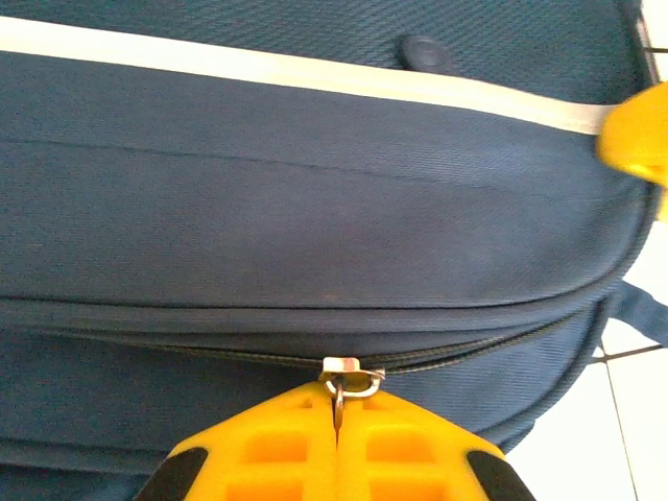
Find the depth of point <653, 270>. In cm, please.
About 25.9 cm from the camera.

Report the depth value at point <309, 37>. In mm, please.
Maybe 125 mm.

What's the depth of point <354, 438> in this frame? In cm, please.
The camera is 6.7 cm from point <354, 438>.

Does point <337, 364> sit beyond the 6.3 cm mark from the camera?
yes

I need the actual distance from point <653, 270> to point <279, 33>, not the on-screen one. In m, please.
Looks like 0.270 m.

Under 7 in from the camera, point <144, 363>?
yes

